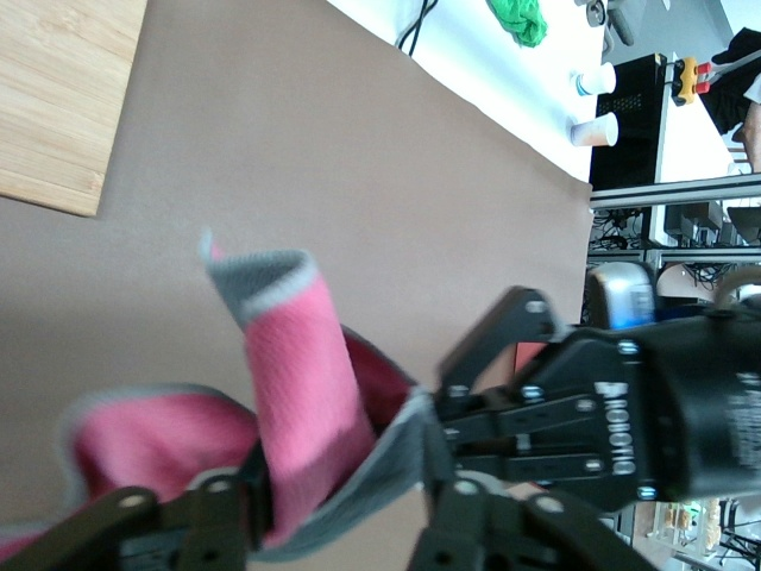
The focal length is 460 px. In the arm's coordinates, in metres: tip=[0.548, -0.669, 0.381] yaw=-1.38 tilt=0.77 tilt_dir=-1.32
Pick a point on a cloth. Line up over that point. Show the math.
Cloth: pixel (339, 419)
Where the gripper would land: (355, 464)
Offset right in the picture ~ -0.018 m
Offset up in the picture ~ 0.024 m
Picture right, in the arm's axes = (cos(yaw), sin(yaw)) = (cos(-1.38), sin(-1.38)) = (0.190, -0.982)
Picture up, in the arm's axes = (-sin(yaw), cos(yaw)) = (0.982, 0.190)
Move = offset right * picture right + offset up * picture up = -0.018 * (0.190, -0.982) + 0.024 * (0.982, 0.190) = (0.020, 0.022) m
New position = tip + move = (0.548, -0.669) + (0.020, 0.022) = (0.568, -0.647) m
Length of the move = sqrt(0.020**2 + 0.022**2) = 0.030 m
Lined up before the move (within 0.02 m)? 0.030 >= 0.02, so no
